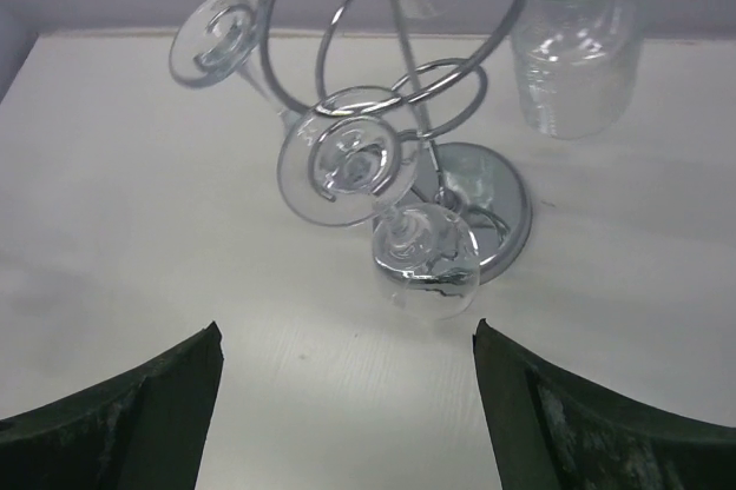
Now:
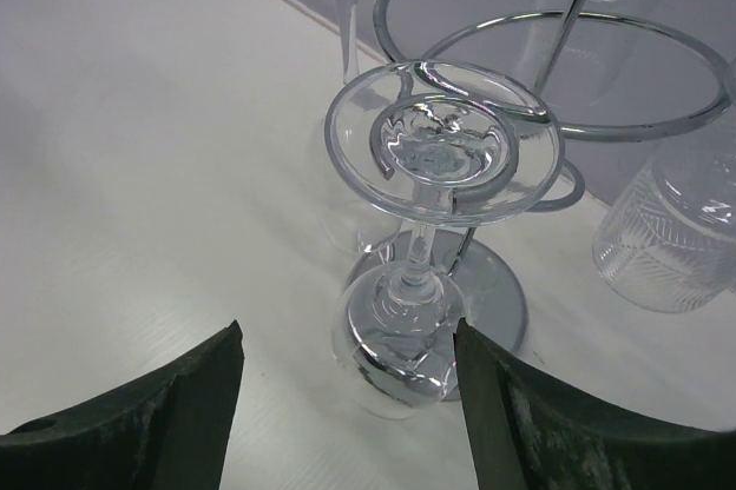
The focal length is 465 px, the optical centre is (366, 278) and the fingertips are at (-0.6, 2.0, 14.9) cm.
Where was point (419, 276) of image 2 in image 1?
[400, 224]
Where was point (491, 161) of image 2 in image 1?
[386, 153]
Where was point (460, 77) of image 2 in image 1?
[344, 102]
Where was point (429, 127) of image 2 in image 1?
[343, 153]
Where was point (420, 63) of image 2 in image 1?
[316, 107]
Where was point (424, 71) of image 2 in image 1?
[321, 111]
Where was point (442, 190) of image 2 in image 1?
[366, 192]
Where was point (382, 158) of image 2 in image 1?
[326, 193]
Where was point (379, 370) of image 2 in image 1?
[436, 284]
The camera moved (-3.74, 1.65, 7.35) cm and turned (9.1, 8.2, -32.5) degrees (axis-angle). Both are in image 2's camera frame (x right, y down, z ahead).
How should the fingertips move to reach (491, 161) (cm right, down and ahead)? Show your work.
Match in image 1: (386, 153)
Lens distortion: small
Without the rotation = (386, 153) rotated by (-9.1, -8.2, 32.5) degrees = (365, 237)
Shift in x = 365 - 491 = -126 px
Pixels from centre = 365 - 366 = -1 px
Depth = (focal length * move right - pixels from centre * move ahead) / shift = (465 * (-3.74) - (-1) * 7.35) / (-126) = (-1739.1 - (-7.35)) / (-126) = -1731.75 / (-126) = 13.7 cm
Right of the camera = (x - centre x) * depth / focal length = (491 - 366) * 13.7 / 465 = 3.7 cm
Down from the camera = (y - centre y) * depth / focal length = (161 - 278) * 13.7 / 465 = -3.4 cm
From the fingertips = (right, down, depth) - fingertips = (3.7, -3.4, 13.7) - (-0.6, 2.0, 14.9) = (4.3, -5.4, -1.2) cm
If I closed now, would that point be between the fingertips? no
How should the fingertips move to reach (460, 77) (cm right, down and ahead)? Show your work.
Match in image 1: (344, 102)
Lens distortion: small
Without the rotation = (344, 102) rotated by (-9.1, -8.2, 32.5) degrees = (357, 175)
Shift in x = 357 - 460 = -103 px
Pixels from centre = 357 - 366 = -9 px
Depth = (focal length * move right - pixels from centre * move ahead) / shift = (465 * (-3.74) - (-9) * 7.35) / (-103) = (-1739.1 - (-66.15)) / (-103) = -1672.95 / (-103) = 16.2 cm
Right of the camera = (x - centre x) * depth / focal length = (460 - 366) * 16.2 / 465 = 3.3 cm
Down from the camera = (y - centre y) * depth / focal length = (77 - 278) * 16.2 / 465 = -7.0 cm
From the fingertips = (right, down, depth) - fingertips = (3.3, -7.0, 16.2) - (-0.6, 2.0, 14.9) = (3.9, -9.0, 1.3) cm
If I closed now, would that point be between the fingertips? no
